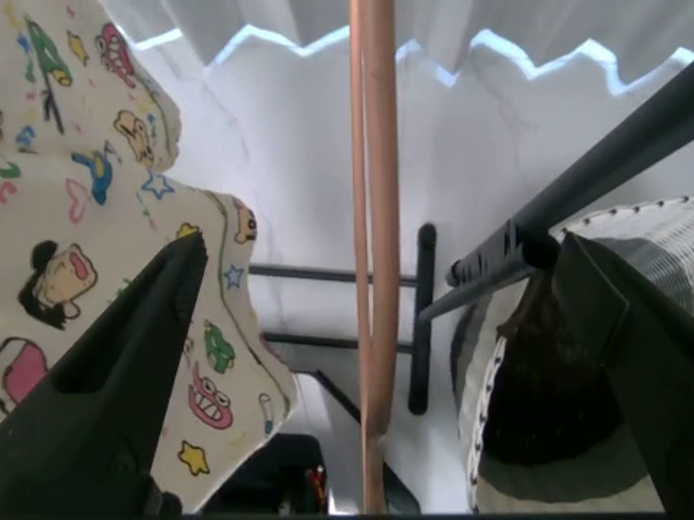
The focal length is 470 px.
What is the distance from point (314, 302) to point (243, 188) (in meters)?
0.308

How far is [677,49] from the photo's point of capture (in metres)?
0.987

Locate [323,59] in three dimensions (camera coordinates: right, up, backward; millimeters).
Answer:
(-56, 471, -1088)

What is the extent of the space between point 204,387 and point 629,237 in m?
0.683

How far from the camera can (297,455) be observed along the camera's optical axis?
2.542 feet

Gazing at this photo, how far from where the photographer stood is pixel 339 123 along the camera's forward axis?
106.8cm

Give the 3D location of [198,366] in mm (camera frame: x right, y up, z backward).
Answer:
(-102, -73, -320)

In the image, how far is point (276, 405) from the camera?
372 mm

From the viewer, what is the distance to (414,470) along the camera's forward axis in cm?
95.5

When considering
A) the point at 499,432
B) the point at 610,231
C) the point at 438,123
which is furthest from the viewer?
the point at 438,123

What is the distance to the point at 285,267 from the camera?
1.026 m

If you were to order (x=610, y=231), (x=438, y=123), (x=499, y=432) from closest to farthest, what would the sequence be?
1. (x=610, y=231)
2. (x=499, y=432)
3. (x=438, y=123)

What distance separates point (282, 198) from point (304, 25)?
383 mm

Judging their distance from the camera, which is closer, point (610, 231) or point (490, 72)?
point (610, 231)

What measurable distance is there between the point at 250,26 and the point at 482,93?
1.830 ft

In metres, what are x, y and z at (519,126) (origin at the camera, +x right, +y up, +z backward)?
(0.390, 0.303, -1.045)

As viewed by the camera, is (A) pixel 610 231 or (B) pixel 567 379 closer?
(A) pixel 610 231

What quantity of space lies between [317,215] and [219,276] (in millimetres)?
663

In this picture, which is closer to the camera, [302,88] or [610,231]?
[610,231]

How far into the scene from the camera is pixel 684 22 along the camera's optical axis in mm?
901

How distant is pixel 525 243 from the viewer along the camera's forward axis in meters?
0.298

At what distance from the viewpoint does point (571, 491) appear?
66.8cm

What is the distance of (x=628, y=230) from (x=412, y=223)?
44.2 cm
